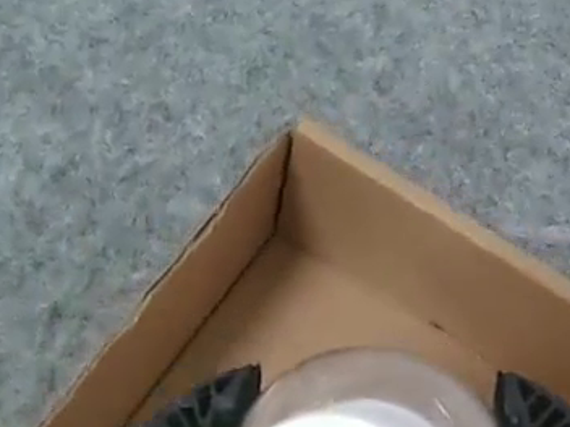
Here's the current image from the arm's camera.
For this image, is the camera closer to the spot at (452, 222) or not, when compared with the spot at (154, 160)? Yes.
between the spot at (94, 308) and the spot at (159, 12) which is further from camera The spot at (159, 12).
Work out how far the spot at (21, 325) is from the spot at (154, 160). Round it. Around 7 centimetres.
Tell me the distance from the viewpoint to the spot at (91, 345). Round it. Around 24 centimetres.
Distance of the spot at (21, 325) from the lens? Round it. Around 24 centimetres.
